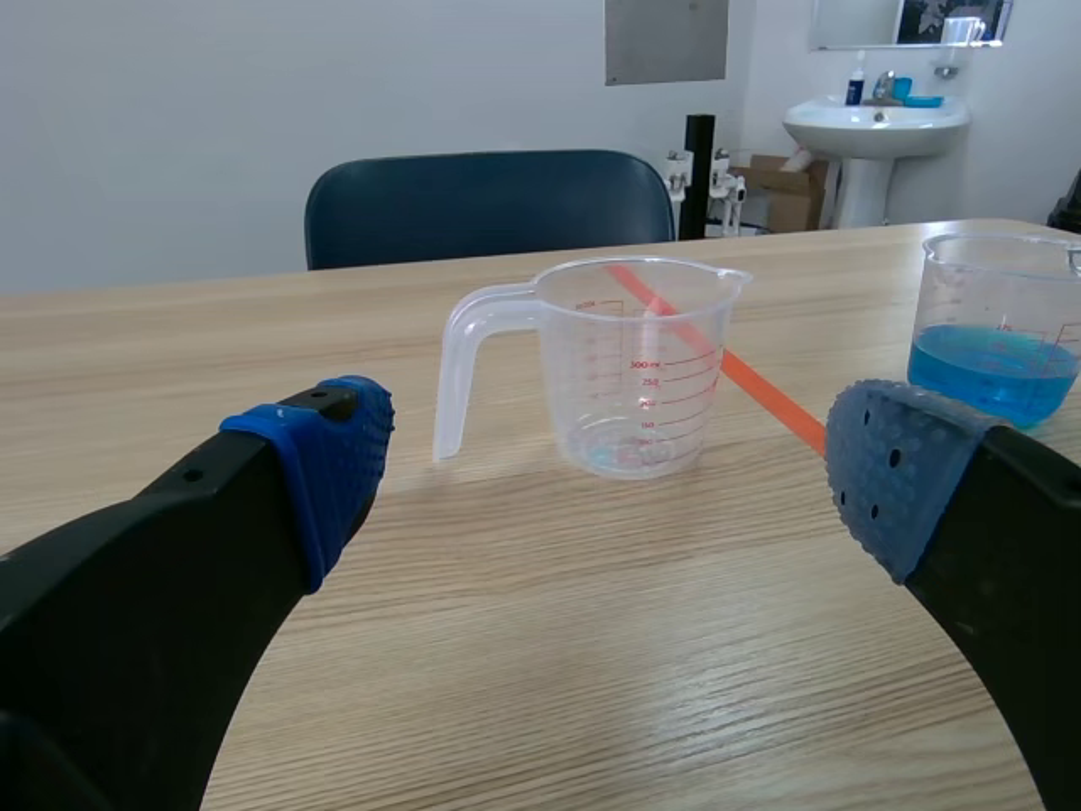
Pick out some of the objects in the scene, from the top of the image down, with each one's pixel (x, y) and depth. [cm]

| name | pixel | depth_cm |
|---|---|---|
| soap bottle | [857, 83] | 230.1 |
| white pedestal sink | [869, 141] | 215.2 |
| cardboard box | [798, 200] | 248.7 |
| dark blue chair | [502, 203] | 80.6 |
| clear plastic measuring cup | [997, 328] | 33.6 |
| clear plastic measuring cup | [632, 348] | 26.7 |

